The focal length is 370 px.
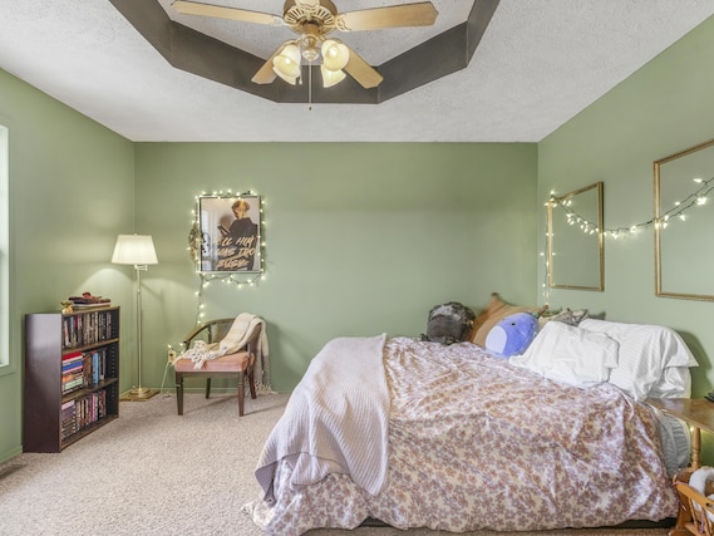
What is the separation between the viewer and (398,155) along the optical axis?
3.82 m

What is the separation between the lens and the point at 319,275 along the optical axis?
12.6ft

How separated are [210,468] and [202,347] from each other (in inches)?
47.2

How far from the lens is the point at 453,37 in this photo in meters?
2.36

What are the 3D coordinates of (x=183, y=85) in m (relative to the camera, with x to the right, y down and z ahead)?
(-1.23, -1.29, 2.61)

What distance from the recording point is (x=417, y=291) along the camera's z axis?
3830 millimetres

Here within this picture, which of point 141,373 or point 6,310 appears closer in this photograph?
point 6,310

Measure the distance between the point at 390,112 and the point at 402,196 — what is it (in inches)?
36.9

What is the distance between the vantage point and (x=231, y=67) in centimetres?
256

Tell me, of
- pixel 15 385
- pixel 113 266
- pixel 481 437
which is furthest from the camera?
pixel 113 266

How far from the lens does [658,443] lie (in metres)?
1.83

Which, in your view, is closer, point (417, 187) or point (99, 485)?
point (99, 485)

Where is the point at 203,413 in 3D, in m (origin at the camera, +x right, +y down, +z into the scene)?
(-1.34, 1.27, 3.23)

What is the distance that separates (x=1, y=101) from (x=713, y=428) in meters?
4.29

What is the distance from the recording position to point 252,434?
283 cm

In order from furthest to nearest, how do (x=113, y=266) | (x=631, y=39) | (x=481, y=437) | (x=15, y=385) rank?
(x=113, y=266) > (x=15, y=385) > (x=631, y=39) > (x=481, y=437)

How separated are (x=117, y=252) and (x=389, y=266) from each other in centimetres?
256

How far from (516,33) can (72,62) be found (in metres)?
2.69

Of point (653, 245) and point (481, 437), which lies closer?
point (481, 437)

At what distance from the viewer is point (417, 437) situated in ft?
5.79

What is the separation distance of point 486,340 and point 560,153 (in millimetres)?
1896

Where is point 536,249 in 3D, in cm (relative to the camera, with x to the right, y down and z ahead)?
(184, -19, 383)

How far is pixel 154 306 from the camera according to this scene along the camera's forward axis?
3830mm
